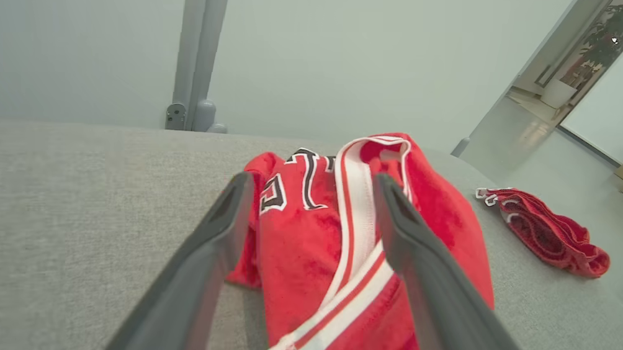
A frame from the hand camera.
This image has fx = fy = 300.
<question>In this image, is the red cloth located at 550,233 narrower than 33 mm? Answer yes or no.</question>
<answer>no</answer>
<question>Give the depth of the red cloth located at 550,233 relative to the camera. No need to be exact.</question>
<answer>372 mm</answer>
